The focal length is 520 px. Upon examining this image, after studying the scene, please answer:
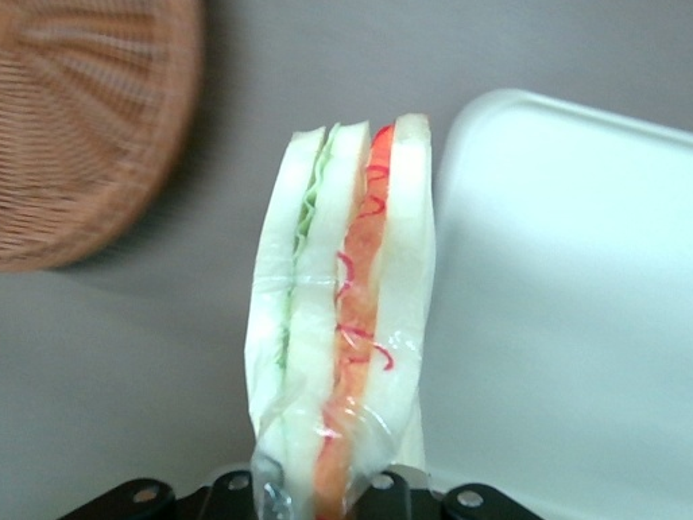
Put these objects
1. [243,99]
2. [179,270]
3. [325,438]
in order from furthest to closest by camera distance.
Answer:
[179,270] → [243,99] → [325,438]

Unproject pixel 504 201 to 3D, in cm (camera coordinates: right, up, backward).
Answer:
(9.4, 3.5, -30.6)

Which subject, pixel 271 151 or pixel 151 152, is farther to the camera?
pixel 271 151

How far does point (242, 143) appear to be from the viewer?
33.2cm

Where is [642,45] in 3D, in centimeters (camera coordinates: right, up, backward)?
(15.8, 11.5, -27.3)

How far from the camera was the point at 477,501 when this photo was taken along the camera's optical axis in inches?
4.11

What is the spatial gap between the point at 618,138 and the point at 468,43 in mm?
98

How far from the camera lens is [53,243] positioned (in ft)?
1.059

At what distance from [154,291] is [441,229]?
206 mm

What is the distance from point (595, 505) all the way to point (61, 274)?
409mm

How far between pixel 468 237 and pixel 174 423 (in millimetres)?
262

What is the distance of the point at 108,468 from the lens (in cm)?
42.6

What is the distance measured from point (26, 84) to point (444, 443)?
360 mm

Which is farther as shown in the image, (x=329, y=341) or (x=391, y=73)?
(x=391, y=73)

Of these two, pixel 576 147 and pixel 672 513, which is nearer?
pixel 576 147

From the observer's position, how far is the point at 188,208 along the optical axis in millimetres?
351

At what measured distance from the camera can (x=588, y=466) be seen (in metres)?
0.334

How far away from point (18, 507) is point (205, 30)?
1.406ft

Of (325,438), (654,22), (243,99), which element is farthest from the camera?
(243,99)

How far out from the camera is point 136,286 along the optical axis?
377 millimetres

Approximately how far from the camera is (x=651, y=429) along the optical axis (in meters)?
0.318

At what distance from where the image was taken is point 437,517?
0.108 m

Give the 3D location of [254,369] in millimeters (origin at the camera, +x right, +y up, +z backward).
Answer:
(-22, -26, -124)
